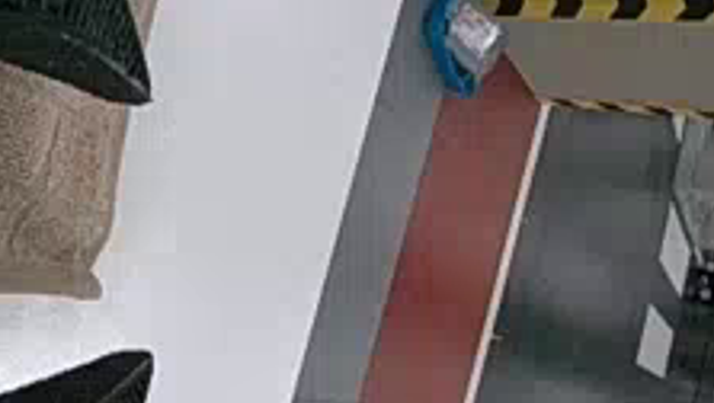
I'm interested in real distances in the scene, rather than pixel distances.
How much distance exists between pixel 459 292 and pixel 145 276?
2337 millimetres

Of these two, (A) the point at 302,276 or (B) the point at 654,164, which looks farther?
(B) the point at 654,164

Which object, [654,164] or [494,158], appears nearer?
[494,158]

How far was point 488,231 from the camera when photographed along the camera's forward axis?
106.72 inches

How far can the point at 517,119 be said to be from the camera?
2791 millimetres

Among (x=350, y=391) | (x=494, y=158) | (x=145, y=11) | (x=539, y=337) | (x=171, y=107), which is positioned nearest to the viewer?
(x=145, y=11)

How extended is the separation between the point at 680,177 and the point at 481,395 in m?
4.195

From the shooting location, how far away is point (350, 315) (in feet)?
6.395

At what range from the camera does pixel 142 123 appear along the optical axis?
29.5 centimetres

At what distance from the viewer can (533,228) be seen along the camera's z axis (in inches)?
125.55

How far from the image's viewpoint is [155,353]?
319 mm

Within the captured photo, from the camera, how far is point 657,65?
2.257m

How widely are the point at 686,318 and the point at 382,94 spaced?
7460 millimetres

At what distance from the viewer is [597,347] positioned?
15.120ft

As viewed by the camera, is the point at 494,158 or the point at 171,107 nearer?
the point at 171,107

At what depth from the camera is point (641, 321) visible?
582.6 centimetres

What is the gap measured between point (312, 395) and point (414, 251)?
1.982 feet

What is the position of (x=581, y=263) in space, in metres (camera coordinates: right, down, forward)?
(1.305, 0.364, 3.948)

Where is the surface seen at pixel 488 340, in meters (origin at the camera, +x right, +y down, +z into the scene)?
(0.557, 0.589, 2.889)

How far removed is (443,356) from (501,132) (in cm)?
88.8

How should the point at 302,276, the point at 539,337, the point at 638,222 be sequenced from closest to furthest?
the point at 302,276, the point at 539,337, the point at 638,222

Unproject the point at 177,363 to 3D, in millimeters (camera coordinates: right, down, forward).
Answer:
(-84, 76, 330)

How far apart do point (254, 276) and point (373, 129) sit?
1557 millimetres
